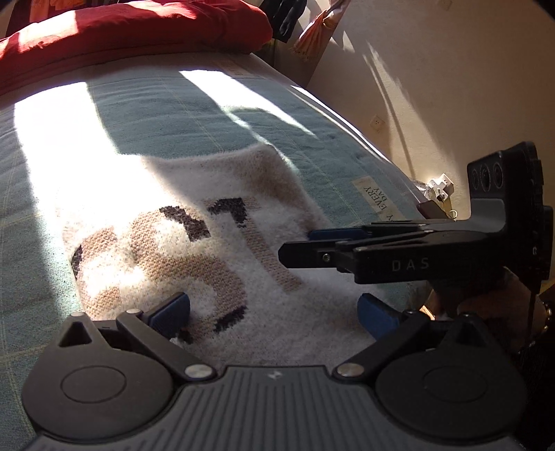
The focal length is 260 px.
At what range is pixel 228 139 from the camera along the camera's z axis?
1.263 ft

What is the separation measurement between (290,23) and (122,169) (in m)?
2.005

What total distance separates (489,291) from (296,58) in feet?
7.105

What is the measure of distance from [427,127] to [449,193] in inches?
15.97

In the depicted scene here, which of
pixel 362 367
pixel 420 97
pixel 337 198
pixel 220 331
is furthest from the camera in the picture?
pixel 420 97

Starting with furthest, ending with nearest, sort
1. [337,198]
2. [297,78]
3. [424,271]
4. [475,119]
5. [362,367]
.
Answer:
1. [297,78]
2. [475,119]
3. [337,198]
4. [424,271]
5. [362,367]

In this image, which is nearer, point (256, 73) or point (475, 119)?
point (256, 73)

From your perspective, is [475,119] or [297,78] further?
[297,78]

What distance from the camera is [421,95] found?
3.834 ft

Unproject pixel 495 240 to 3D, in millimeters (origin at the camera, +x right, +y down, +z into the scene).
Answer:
(126, 3, 109)

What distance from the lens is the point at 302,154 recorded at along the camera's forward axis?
17.36 inches

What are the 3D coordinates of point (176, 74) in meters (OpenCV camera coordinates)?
(-0.238, -0.385, 0.504)

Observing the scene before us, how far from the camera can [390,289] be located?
0.314 metres

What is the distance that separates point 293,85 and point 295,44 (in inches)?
55.76

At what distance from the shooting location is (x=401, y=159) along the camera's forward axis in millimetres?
1426

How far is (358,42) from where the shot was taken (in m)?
1.310

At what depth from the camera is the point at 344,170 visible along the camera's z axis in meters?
0.456

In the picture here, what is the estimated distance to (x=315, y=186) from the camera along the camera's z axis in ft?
1.292

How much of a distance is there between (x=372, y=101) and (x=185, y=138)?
4.898 ft

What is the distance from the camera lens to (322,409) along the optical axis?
0.156ft

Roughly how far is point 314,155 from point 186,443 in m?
0.466

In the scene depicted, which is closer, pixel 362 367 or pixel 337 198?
pixel 362 367

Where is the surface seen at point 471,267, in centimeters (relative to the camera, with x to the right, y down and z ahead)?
(10.7, 1.8, 11.1)
